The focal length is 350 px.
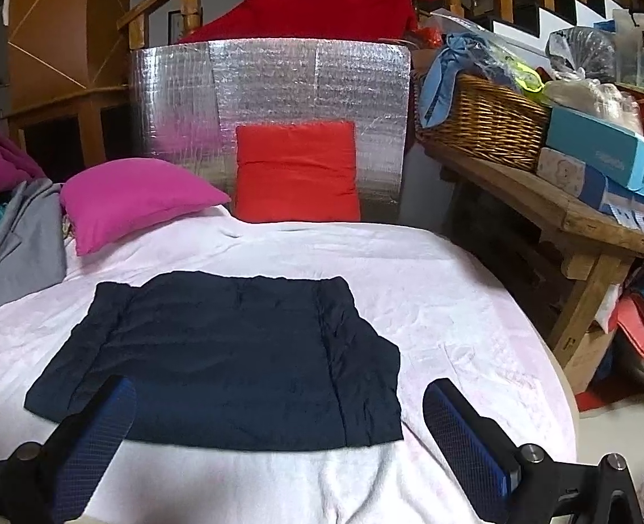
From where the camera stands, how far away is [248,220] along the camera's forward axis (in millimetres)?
1017

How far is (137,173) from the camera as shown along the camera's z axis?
0.766 meters

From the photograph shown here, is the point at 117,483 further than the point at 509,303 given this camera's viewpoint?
No

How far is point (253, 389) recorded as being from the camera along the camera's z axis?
37.7 cm

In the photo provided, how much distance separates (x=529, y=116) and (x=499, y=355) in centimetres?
60.2

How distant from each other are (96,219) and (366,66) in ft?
3.169

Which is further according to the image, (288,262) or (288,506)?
(288,262)

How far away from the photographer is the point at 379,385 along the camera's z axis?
0.409 m

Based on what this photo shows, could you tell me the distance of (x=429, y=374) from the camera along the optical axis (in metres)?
0.501

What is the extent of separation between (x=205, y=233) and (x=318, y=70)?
69.0 centimetres

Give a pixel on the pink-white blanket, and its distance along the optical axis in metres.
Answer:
[468, 282], 0.745 metres

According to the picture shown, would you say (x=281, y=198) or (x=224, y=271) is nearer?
(x=224, y=271)

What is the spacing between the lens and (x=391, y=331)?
1.931 ft

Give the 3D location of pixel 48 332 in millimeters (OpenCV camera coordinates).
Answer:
(-502, 130, 492)

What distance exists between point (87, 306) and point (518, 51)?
168.1 centimetres

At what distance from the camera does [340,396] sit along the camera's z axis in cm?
38.3

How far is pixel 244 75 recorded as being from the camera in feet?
3.492

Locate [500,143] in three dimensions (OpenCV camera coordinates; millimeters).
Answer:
(472, -305, 788)
